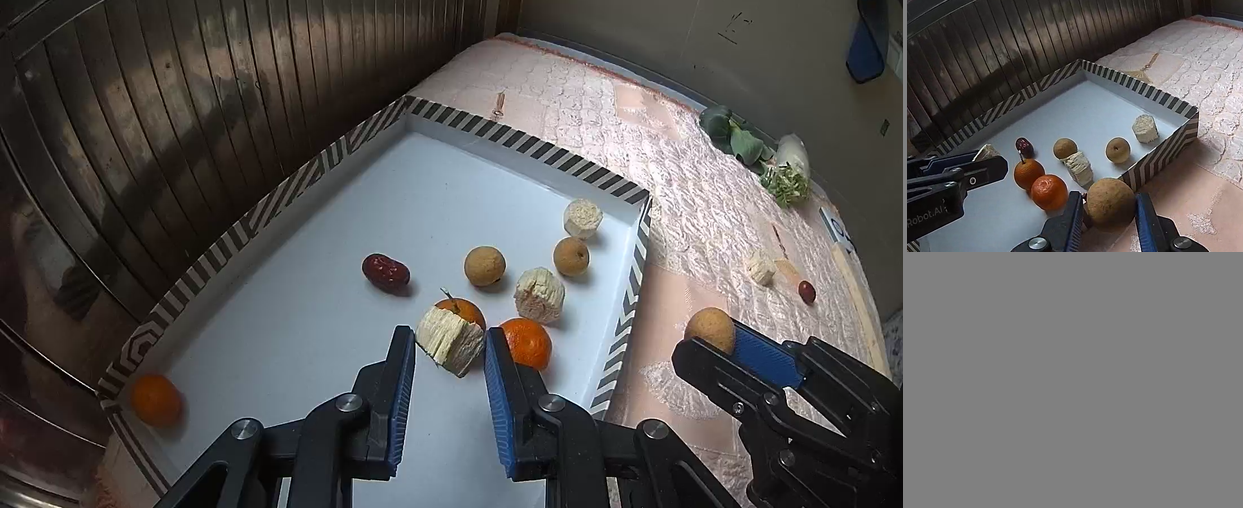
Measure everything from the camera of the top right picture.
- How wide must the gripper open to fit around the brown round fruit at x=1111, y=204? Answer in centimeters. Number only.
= 2.5
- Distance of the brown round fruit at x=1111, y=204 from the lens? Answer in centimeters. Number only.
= 10.8
